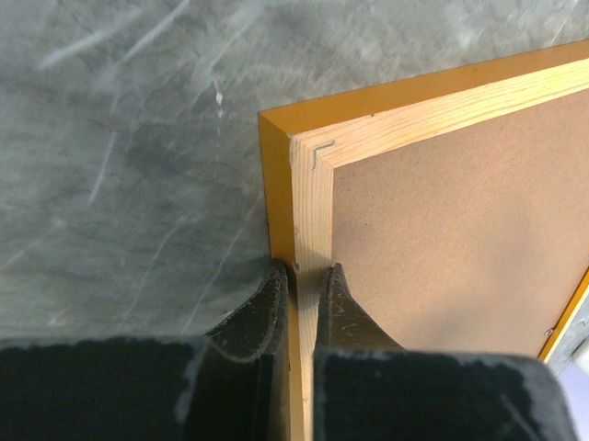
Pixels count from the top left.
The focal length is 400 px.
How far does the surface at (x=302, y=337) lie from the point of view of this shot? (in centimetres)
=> 8.1 cm
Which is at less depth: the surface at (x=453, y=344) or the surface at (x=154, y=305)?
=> The surface at (x=154, y=305)
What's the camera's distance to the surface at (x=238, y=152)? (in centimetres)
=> 12.1 cm
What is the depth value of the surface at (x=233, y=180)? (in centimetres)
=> 12.5 cm
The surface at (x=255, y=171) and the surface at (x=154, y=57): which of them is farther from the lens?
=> The surface at (x=255, y=171)
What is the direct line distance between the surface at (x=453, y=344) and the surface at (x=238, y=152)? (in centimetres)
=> 22.6 cm
